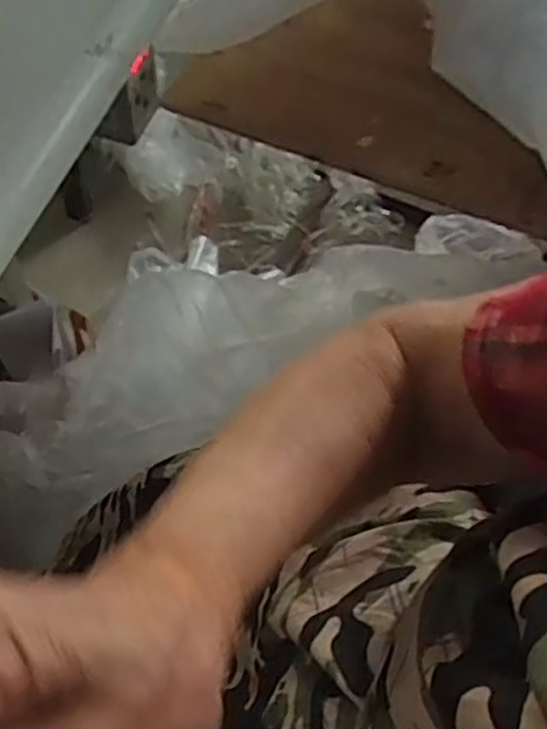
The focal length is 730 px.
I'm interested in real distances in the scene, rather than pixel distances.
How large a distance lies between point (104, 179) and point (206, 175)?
7.34 inches

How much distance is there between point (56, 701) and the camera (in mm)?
137

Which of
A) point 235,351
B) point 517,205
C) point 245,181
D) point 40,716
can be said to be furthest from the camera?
point 245,181

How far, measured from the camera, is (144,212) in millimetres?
1451

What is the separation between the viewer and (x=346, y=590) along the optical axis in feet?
1.356

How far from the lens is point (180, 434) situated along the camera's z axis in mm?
849

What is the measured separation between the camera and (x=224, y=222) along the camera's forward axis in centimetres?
138.6

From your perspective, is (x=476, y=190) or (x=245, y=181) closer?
(x=476, y=190)

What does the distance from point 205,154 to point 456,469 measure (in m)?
1.104

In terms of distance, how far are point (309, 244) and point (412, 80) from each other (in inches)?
20.06

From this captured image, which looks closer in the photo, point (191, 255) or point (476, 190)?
point (476, 190)

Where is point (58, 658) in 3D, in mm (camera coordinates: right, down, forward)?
(-44, 61, 139)

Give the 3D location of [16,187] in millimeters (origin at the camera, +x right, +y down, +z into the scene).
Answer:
(-161, -108, 469)

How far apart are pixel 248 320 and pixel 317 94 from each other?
0.236 m

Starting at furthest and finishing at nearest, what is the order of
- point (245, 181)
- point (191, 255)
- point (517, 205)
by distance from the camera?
point (245, 181) → point (191, 255) → point (517, 205)

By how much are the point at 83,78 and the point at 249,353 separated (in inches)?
15.86

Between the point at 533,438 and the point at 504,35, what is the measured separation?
60.3cm

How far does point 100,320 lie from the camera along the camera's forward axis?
126.5 centimetres

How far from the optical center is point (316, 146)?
0.770 metres

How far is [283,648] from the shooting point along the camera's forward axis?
419mm

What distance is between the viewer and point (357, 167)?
763mm

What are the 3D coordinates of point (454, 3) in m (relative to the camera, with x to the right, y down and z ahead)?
(0.166, -0.337, 0.825)
